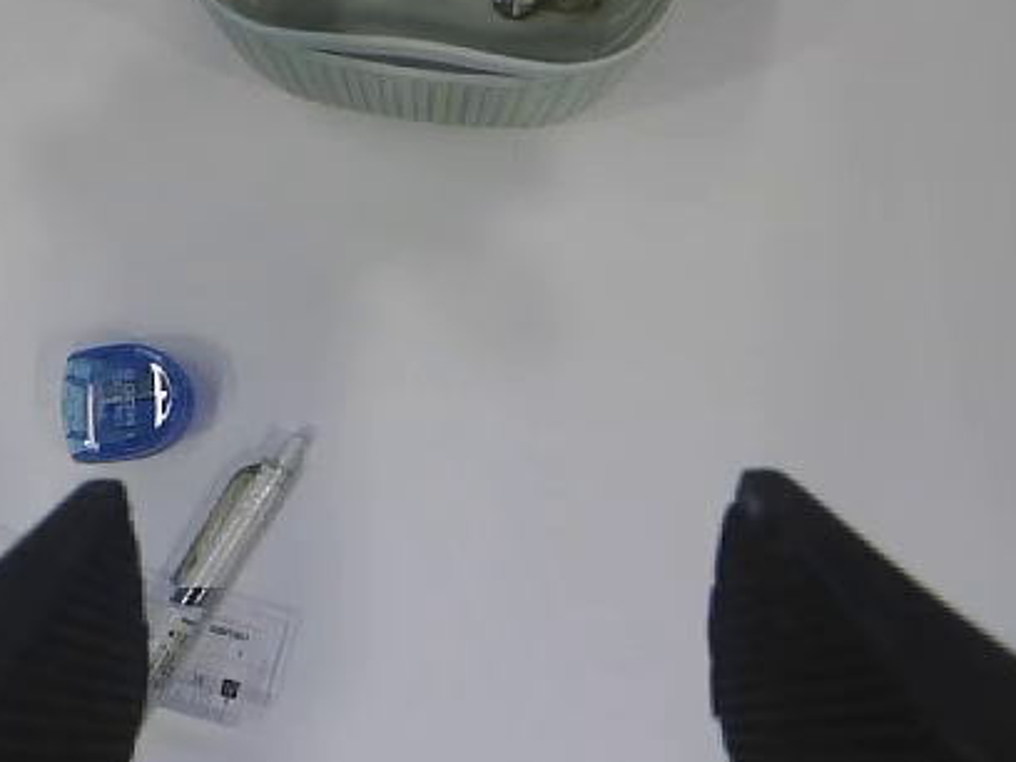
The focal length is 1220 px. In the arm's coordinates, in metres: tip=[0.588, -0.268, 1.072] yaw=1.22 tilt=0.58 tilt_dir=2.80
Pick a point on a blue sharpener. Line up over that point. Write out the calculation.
Blue sharpener: at (123, 394)
Going straight down, the gripper lands at: (410, 458)
Offset right in the picture ≈ -0.092 m
Offset up in the picture ≈ 0.022 m
Picture right, in the arm's axes = (cos(yaw), sin(yaw)) = (cos(1.22), sin(1.22)) = (0.344, 0.939)
Picture up, in the arm's axes = (-sin(yaw), cos(yaw)) = (-0.939, 0.344)
Move = offset right × picture right + offset up × picture up = -0.092 × (0.344, 0.939) + 0.022 × (-0.939, 0.344) = (-0.052, -0.079) m
New position = tip + move = (0.588, -0.268) + (-0.052, -0.079) = (0.536, -0.347) m
Length of the move = √((-0.052)² + (-0.079)²) = 0.095 m
Lined up before the move (within 0.02 m)? 0.095 ≥ 0.02, so no
